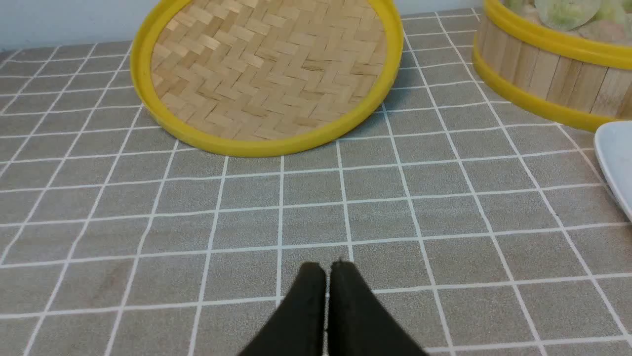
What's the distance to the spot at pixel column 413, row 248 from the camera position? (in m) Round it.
The depth is 0.29m.
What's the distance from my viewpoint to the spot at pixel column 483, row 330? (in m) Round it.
Roughly 0.25m from the viewpoint.
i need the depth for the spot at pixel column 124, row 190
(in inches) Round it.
Its depth is about 14in.
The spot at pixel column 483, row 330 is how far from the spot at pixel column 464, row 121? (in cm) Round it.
About 20cm, straight-line.
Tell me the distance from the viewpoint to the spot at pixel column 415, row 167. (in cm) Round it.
Roughly 35cm from the viewpoint.
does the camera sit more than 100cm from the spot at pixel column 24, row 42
No
